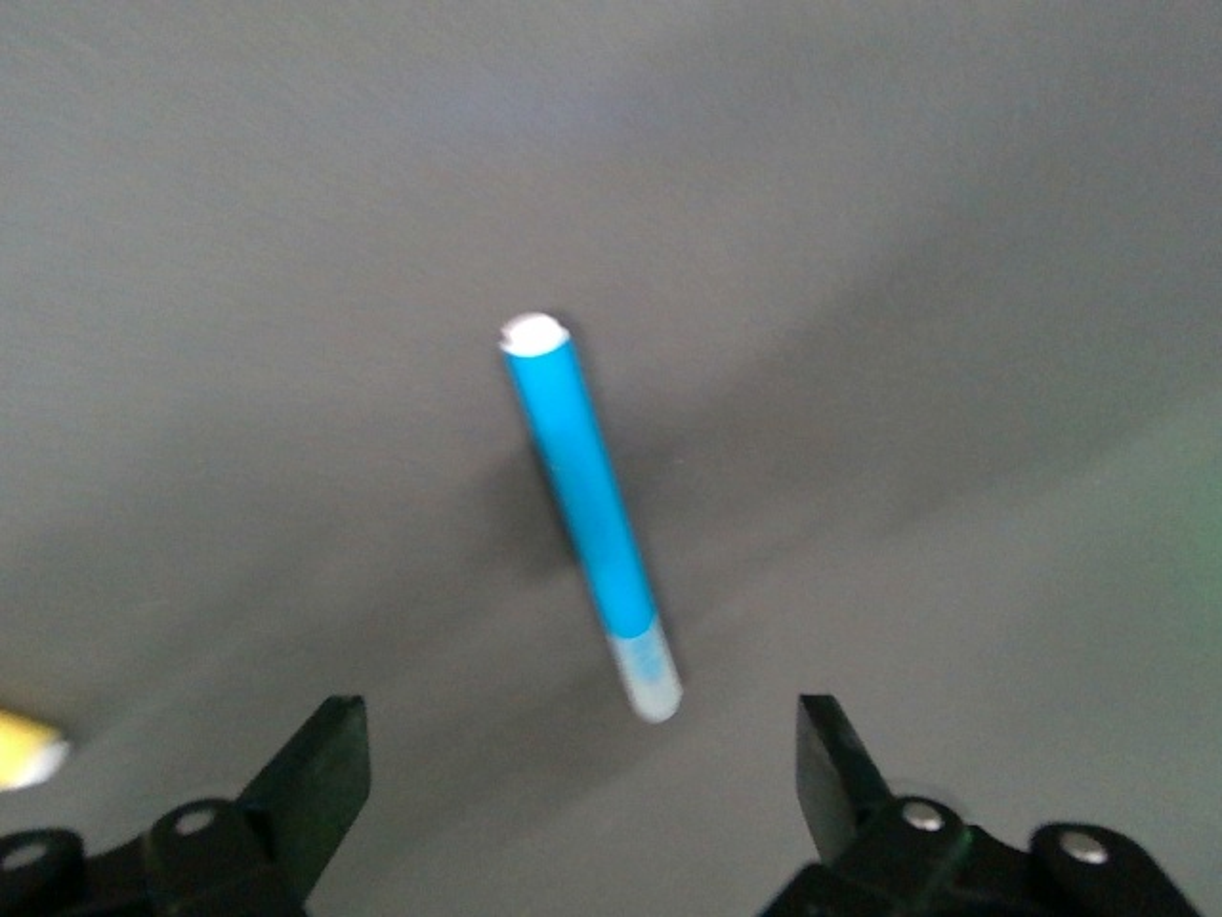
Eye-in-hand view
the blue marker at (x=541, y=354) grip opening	1.7 centimeters
